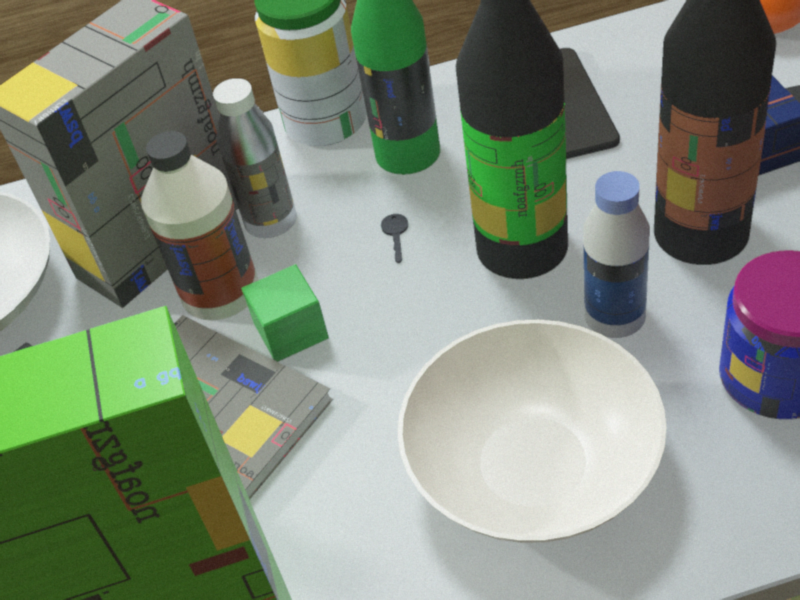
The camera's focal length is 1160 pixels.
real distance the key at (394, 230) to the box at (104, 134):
25.2 cm
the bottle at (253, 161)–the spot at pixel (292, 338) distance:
15.1 cm
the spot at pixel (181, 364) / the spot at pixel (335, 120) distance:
56.1 cm
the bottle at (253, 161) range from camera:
93.1 cm
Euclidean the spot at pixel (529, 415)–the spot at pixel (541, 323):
6.7 cm
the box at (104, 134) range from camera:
86.6 cm
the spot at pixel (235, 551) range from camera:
58.7 cm
